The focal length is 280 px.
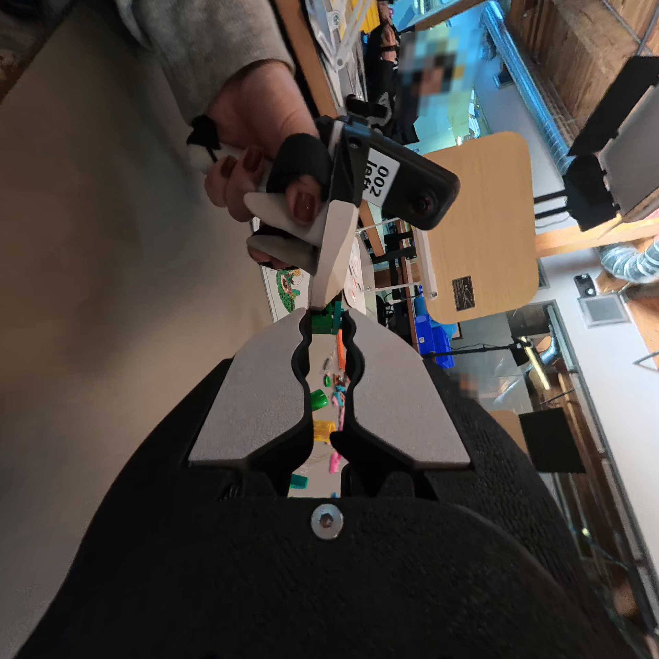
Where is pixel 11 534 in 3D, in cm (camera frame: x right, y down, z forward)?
(-11.3, 7.3, 9.8)

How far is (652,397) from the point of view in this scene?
9.614ft

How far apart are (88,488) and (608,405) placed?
440.9 cm

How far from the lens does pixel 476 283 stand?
584 mm

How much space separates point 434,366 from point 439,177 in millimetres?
175

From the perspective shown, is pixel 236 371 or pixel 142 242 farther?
pixel 142 242

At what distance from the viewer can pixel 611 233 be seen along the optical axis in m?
2.474

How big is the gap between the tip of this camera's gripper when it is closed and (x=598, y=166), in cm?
100.2

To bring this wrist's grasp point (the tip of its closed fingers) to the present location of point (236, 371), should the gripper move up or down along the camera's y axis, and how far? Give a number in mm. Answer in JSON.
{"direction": "down", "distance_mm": 22}

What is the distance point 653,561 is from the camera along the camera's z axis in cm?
255.7

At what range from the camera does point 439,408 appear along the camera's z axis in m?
0.077

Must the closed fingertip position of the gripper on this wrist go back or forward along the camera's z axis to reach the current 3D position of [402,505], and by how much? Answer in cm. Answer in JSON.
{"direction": "back", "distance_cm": 9.3}

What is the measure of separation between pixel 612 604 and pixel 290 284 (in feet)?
14.673

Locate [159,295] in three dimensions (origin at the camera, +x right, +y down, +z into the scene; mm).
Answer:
(-103, -21, 168)

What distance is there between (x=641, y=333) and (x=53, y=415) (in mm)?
4721

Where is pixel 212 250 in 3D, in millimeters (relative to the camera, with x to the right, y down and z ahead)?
(-92, -62, 217)

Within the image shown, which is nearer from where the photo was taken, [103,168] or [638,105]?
[103,168]

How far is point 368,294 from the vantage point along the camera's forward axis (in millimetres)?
778

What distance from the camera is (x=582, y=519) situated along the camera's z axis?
2917mm

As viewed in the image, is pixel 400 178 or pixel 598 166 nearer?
pixel 400 178

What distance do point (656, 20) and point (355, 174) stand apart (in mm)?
4837

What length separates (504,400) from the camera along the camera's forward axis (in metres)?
3.491

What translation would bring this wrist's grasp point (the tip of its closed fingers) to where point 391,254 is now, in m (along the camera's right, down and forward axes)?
(0.209, -0.244, 0.782)

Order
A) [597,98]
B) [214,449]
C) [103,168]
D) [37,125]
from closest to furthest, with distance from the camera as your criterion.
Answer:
[214,449], [37,125], [103,168], [597,98]

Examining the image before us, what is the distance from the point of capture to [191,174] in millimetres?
209

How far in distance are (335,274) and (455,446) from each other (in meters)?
0.091

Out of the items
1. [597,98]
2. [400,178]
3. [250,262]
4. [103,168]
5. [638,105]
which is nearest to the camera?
[103,168]
